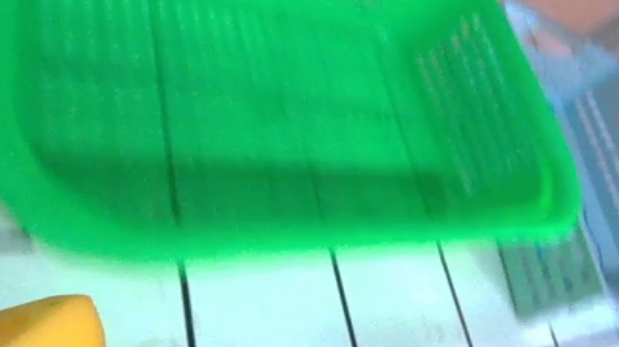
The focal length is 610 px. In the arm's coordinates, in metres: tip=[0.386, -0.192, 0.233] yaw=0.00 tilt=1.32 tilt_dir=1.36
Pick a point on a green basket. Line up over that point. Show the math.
Green basket: at (237, 61)
Going straight down, the gripper lands: below the picture
Error right in the picture: about 0.032 m
Error up in the picture: about 0.268 m
Picture right, in the arm's axes = (cos(yaw), sin(yaw)) = (cos(0.00), sin(0.00)) = (1.000, 0.000)
Picture up, in the arm's axes = (-sin(yaw), cos(yaw)) = (0.000, 1.000)
Move = error right * picture right + error up * picture up = 0.032 * (1.000, 0.000) + 0.268 * (0.000, 1.000) = (0.032, 0.268) m
Target = tip + move = (0.386, -0.192) + (0.032, 0.268) = (0.418, 0.076) m
Length of the move = sqrt(0.032^2 + 0.268^2) = 0.270 m
Lined up before the move (within 0.02 m)? 0.270 >= 0.02, so no
